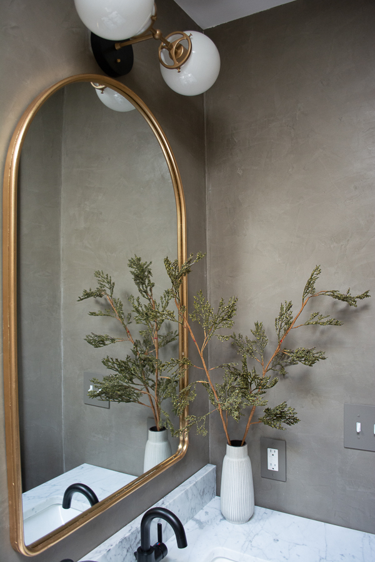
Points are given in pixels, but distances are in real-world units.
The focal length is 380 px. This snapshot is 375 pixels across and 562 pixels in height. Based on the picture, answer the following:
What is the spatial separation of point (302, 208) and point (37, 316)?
865 mm

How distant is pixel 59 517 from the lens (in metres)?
0.75

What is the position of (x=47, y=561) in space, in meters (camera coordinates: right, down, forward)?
(-0.27, 0.53, 0.73)

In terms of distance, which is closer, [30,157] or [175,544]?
[30,157]

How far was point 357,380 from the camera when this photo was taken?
1.12m

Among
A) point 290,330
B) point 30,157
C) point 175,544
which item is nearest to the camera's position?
point 30,157

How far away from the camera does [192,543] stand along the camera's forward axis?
1.03 metres

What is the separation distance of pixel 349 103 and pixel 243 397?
3.09ft

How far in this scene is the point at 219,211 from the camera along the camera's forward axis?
136 cm

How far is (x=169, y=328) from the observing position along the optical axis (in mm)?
1124

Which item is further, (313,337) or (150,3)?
(313,337)

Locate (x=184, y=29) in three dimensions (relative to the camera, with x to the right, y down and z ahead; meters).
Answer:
(-0.01, -0.85, 1.30)

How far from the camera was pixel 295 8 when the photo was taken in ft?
4.09

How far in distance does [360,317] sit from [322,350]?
148mm

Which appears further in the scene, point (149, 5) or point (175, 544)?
point (175, 544)

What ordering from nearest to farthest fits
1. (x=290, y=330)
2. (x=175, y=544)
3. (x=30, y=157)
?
1. (x=30, y=157)
2. (x=175, y=544)
3. (x=290, y=330)

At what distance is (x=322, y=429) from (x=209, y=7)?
55.9 inches

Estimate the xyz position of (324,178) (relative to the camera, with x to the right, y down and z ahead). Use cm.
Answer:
(42, -32, 119)

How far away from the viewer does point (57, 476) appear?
76 centimetres

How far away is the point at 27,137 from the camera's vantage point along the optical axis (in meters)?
0.72

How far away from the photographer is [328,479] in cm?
115

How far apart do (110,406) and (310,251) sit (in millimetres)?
746

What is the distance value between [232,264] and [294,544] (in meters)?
0.83
